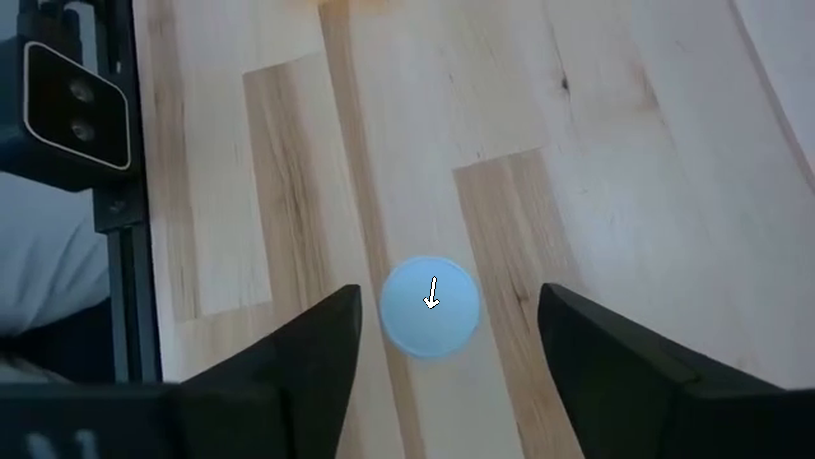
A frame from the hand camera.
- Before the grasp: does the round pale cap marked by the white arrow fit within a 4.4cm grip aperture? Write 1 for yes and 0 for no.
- 1
